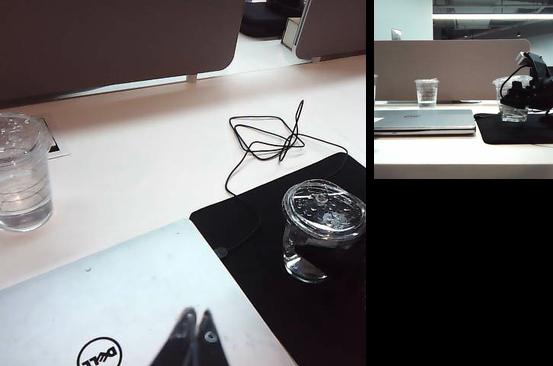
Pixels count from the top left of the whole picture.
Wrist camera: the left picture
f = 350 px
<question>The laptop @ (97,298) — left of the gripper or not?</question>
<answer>Yes.</answer>
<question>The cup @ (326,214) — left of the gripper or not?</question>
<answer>No.</answer>
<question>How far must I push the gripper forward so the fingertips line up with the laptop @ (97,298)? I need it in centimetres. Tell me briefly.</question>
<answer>Looks like 20.0cm.</answer>
